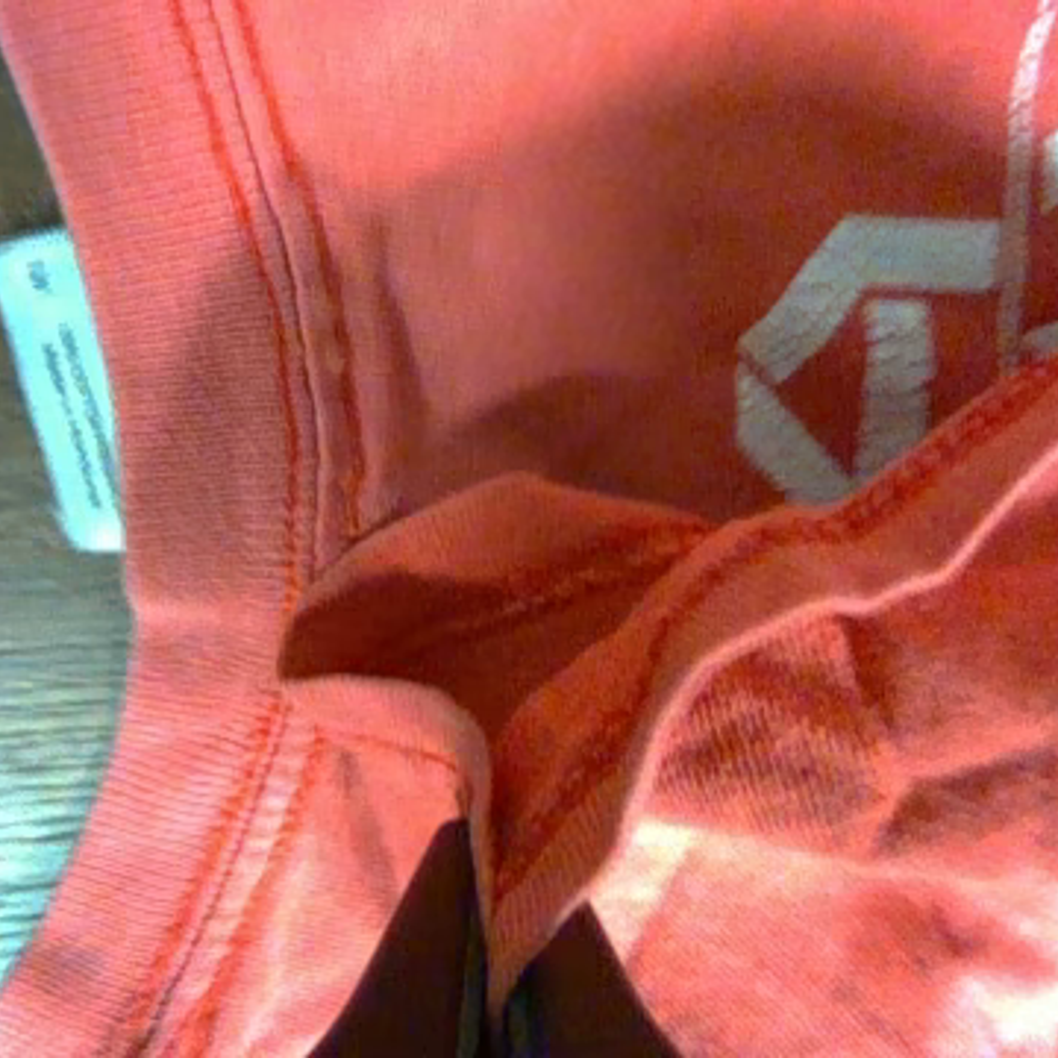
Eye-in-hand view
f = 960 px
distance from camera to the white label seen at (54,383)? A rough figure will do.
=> Somewhere near 10 cm.
